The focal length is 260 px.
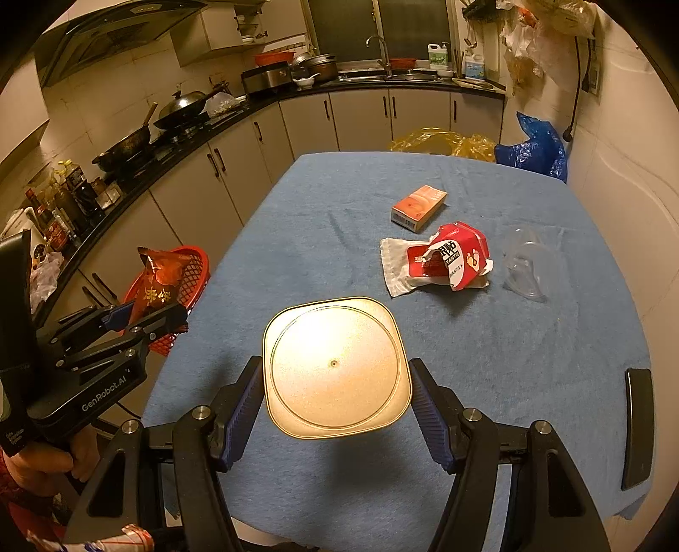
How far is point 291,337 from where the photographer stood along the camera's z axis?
0.115 meters

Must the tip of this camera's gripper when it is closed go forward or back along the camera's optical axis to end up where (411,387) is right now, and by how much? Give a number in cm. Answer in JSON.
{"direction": "back", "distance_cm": 2.9}

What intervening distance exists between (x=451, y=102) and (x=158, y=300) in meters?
1.668

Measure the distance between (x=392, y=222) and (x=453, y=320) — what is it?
0.184m

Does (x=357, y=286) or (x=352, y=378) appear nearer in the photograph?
(x=352, y=378)

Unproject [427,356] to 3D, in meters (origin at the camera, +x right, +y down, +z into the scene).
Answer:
(0.094, 0.064, 0.245)

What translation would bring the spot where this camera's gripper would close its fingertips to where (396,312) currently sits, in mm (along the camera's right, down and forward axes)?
(68, -15, 155)

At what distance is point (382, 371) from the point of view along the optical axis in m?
0.104

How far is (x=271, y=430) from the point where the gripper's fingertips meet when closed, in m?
0.144

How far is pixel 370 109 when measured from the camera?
130.1cm

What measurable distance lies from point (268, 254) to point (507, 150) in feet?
2.762

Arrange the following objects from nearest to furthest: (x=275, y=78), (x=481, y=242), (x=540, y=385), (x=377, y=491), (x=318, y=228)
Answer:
(x=377, y=491)
(x=540, y=385)
(x=481, y=242)
(x=318, y=228)
(x=275, y=78)

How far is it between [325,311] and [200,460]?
0.276 feet

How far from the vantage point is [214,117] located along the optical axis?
3.864 ft

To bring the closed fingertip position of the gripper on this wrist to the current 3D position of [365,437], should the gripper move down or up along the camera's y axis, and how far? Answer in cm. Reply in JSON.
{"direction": "down", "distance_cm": 9.2}

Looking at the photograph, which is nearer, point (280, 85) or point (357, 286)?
point (357, 286)

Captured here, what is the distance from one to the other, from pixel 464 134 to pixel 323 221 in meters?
1.449

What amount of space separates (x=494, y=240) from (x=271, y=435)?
385 mm

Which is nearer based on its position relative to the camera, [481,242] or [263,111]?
[481,242]

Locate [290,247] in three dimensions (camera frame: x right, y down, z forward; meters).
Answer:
(-0.065, -0.066, 0.377)

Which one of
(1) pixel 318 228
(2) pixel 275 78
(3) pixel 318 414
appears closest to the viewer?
(3) pixel 318 414

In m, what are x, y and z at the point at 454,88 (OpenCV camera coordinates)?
(0.685, -1.167, 1.022)

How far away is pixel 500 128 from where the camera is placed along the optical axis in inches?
43.66

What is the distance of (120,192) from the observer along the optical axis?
63.3cm

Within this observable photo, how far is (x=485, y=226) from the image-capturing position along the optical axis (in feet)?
1.155

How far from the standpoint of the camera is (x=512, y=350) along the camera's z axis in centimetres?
22.8

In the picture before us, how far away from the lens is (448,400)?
8.1cm
